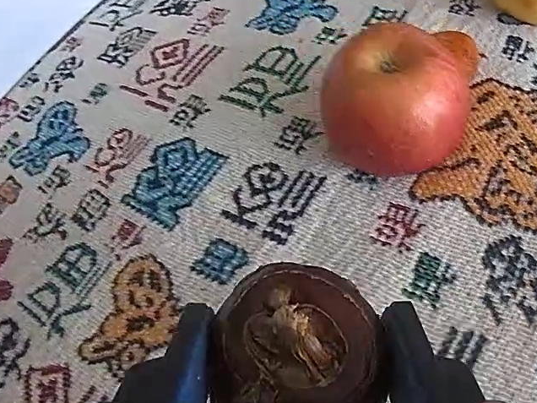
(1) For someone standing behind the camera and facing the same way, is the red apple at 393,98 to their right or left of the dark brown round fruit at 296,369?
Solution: Right.
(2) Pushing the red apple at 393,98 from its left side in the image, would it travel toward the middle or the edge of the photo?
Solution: The edge.
